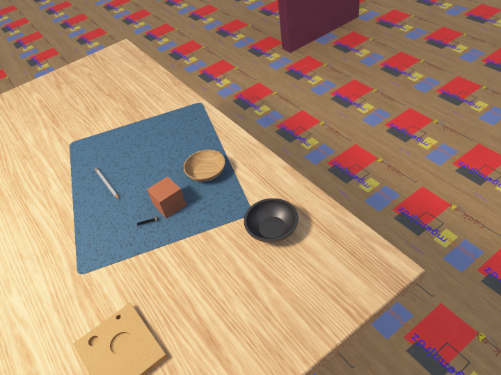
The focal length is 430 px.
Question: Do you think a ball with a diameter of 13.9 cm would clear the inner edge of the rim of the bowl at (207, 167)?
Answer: no

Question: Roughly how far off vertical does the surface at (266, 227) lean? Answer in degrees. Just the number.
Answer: 90

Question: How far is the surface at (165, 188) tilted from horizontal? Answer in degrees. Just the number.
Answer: 0

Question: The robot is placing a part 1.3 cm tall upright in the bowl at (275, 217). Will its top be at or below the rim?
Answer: yes

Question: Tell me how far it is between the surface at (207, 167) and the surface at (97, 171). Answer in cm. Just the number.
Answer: 23.6

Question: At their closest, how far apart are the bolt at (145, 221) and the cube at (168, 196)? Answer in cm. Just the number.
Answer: 1.1

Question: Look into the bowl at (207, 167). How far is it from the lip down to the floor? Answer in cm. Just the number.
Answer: 2.0

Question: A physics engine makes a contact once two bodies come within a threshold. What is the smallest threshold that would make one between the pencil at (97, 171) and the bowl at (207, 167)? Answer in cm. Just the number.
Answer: 13.9

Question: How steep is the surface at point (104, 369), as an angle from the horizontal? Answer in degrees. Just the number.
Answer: 0

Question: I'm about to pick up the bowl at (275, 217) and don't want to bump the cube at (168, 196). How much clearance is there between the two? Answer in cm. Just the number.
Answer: 12.8

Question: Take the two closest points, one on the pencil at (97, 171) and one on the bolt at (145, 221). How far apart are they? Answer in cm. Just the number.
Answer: 8.2

